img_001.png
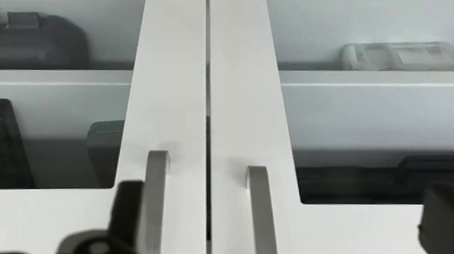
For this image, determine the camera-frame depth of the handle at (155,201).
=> 12.2 inches.
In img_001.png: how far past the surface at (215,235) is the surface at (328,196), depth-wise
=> 10.4 inches.
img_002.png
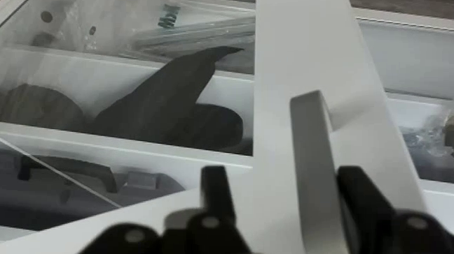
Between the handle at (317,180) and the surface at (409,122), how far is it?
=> 34.8 inches.
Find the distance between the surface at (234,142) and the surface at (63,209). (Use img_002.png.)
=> 13.2 inches.
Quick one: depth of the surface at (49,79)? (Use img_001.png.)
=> 21.5 inches.
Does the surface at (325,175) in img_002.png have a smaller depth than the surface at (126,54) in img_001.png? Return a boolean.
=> True
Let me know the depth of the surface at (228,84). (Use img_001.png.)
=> 18.4 inches.
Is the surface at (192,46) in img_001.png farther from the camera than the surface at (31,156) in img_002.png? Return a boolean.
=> False
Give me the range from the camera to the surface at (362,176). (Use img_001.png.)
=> 24.5 inches.
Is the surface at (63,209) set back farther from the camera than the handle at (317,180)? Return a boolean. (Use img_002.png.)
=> True
